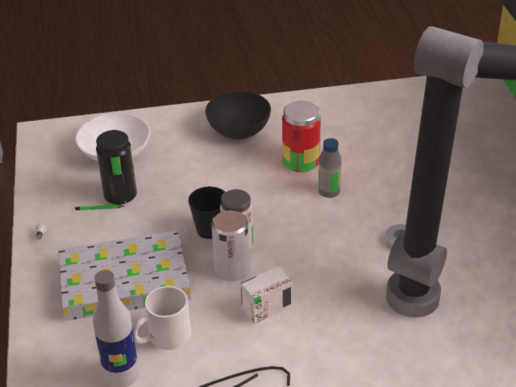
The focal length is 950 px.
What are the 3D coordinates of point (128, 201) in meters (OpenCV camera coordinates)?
(-0.262, 0.016, 1.933)

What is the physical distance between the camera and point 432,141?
1479 mm

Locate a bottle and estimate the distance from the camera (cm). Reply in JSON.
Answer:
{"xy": [114, 334], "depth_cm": 149.6}

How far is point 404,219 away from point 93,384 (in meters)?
0.689

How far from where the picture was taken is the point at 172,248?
1.783 meters

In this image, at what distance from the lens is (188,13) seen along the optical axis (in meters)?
3.917

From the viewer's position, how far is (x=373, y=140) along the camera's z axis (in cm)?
208.3

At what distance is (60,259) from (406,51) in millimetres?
2213

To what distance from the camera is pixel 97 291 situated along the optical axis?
1.463 meters

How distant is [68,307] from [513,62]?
0.856 metres

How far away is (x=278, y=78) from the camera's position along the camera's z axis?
3533 millimetres

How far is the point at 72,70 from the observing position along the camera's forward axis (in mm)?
3606

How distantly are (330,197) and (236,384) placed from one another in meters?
0.506

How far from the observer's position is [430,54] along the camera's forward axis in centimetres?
139.5

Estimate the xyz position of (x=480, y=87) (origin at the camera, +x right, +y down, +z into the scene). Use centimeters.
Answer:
(52.1, -24.8, 223.0)

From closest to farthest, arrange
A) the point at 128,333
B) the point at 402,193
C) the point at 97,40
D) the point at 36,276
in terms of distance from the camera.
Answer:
1. the point at 128,333
2. the point at 36,276
3. the point at 402,193
4. the point at 97,40

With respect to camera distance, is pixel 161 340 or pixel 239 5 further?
pixel 239 5

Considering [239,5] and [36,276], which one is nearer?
[36,276]
